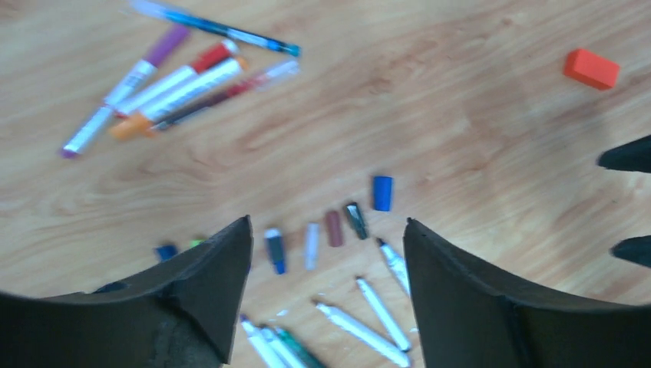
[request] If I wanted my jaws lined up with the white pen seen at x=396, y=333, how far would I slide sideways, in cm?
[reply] 6.1 centimeters right
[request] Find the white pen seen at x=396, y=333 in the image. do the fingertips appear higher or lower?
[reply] higher
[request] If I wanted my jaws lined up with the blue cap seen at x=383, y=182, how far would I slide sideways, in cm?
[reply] 4.7 centimeters right
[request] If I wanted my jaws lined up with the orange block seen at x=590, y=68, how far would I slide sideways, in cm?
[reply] 26.1 centimeters right
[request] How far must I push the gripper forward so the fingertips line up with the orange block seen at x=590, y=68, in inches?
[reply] 8.7 inches
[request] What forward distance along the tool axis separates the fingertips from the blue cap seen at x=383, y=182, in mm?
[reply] 108 millimeters
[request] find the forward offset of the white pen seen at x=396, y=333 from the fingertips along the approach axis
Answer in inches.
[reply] 0.2 inches
